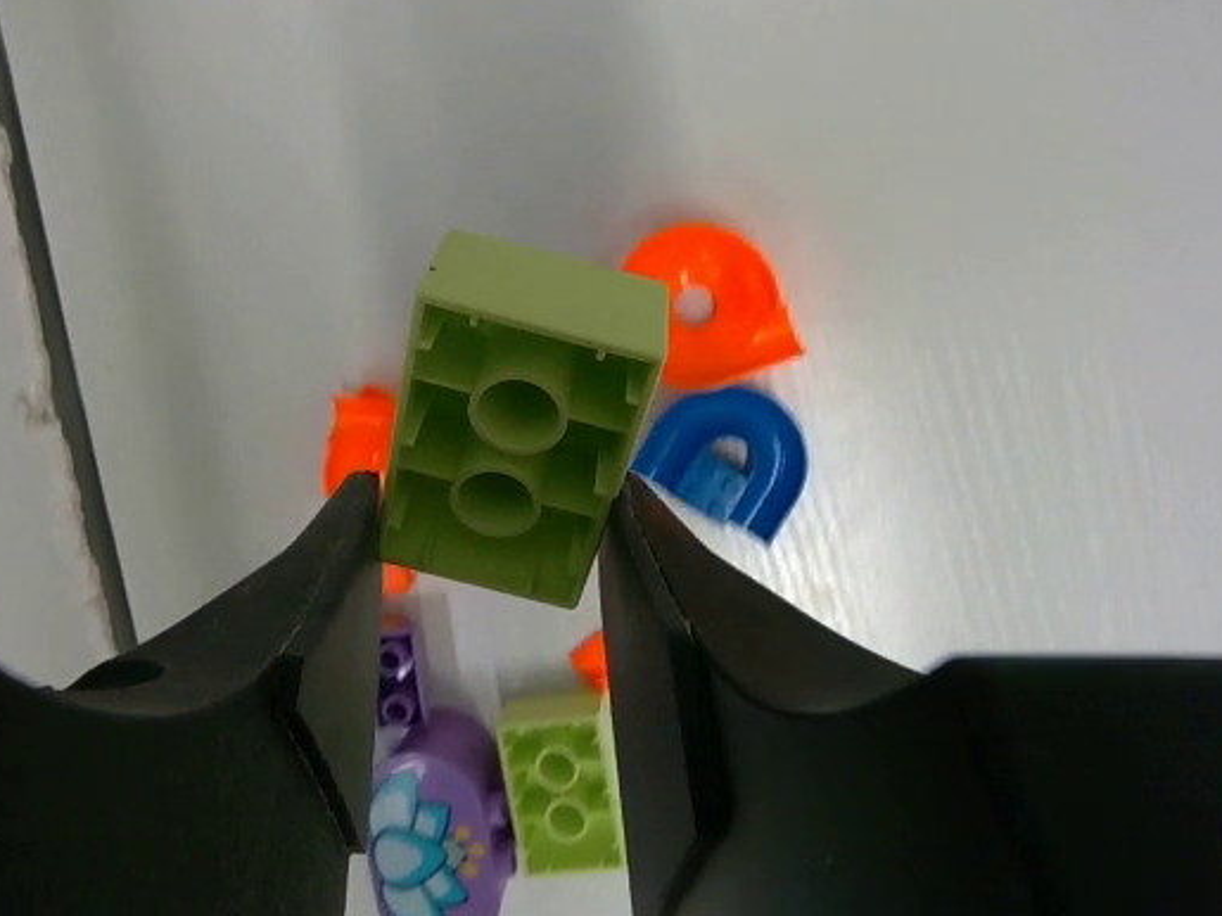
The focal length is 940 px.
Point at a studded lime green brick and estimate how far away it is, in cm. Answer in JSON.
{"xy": [535, 357], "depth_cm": 11.6}
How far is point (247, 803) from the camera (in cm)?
6.2
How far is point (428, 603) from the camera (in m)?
0.303
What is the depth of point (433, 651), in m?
0.303
